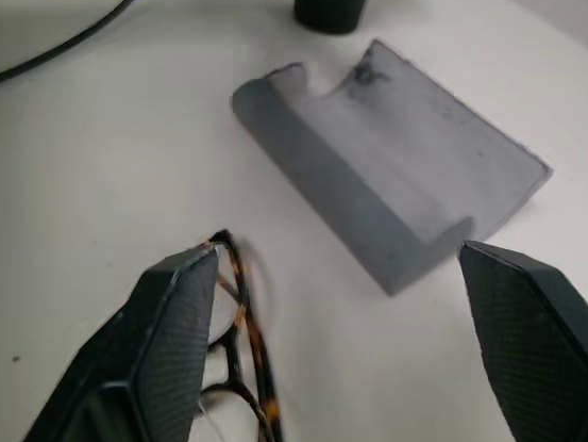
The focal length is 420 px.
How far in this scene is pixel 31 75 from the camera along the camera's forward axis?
271 mm

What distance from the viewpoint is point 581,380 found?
0.059m

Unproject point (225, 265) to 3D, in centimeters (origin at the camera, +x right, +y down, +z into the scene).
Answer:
(-3.2, 2.1, 19.9)

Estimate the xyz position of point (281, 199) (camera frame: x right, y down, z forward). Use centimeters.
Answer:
(-0.7, -1.1, 23.2)

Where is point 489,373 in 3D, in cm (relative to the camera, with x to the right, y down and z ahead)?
(4.0, 3.1, 8.5)

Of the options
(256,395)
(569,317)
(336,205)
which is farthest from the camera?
(336,205)

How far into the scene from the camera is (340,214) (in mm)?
230

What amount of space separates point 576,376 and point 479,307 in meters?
0.031

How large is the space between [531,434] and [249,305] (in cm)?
13.2

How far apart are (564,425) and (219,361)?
0.132 metres

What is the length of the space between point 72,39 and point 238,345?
0.254 m

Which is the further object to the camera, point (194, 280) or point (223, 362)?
point (223, 362)

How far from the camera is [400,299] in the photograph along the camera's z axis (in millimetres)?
197

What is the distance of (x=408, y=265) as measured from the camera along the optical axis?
0.211 m

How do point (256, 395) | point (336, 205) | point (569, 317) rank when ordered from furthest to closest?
1. point (336, 205)
2. point (256, 395)
3. point (569, 317)

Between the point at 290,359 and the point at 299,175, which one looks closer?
the point at 290,359

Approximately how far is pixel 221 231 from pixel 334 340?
0.254 ft

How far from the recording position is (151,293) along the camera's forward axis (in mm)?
72

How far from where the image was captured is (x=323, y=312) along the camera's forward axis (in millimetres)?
189

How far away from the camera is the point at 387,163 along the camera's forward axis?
26.3 centimetres

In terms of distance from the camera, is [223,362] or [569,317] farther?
[223,362]

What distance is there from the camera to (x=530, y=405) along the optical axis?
7.0 centimetres
